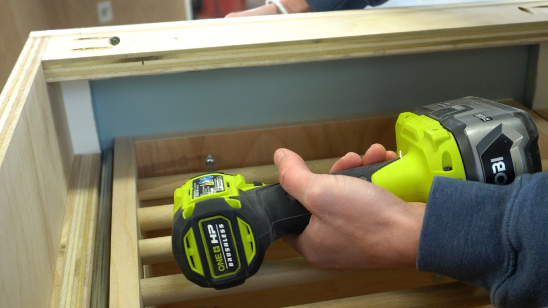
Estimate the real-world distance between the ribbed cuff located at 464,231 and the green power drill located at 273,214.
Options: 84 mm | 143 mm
143 mm
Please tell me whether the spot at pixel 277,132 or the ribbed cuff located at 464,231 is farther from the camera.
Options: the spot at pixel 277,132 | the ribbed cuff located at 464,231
the spot at pixel 277,132
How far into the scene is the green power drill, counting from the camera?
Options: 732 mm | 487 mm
487 mm
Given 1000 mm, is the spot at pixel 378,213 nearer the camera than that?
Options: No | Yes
Yes
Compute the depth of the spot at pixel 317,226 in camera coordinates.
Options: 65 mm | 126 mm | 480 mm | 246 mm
480 mm
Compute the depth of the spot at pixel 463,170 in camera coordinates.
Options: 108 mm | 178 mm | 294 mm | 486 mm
486 mm
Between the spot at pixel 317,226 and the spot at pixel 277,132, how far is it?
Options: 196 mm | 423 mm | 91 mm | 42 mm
196 mm
